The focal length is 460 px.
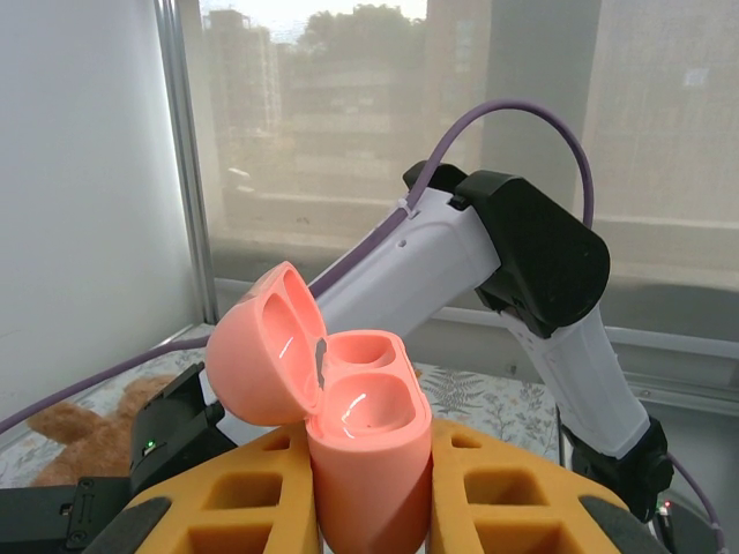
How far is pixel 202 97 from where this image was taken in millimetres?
910

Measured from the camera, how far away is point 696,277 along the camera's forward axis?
73.4 centimetres

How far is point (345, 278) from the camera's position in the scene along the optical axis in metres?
0.264

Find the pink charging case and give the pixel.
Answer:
(364, 443)

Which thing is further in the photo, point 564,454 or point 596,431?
point 564,454

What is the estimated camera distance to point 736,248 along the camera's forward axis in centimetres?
70.4

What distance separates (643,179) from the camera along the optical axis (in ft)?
2.338

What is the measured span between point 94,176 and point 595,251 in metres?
0.787

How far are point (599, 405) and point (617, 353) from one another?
494 mm

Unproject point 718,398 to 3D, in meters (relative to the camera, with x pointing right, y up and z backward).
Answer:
(0.552, -0.189, -0.701)

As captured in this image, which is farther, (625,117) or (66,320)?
(66,320)

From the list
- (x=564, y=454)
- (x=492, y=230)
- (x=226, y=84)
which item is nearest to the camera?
(x=492, y=230)

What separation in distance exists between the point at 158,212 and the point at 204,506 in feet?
3.069

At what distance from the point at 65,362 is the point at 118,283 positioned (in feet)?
0.531

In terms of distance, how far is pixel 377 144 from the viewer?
2.737 ft

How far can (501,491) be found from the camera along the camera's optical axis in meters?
0.071

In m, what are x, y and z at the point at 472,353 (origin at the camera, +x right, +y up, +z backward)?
(0.214, -0.151, -0.900)

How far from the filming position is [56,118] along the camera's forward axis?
27.19 inches
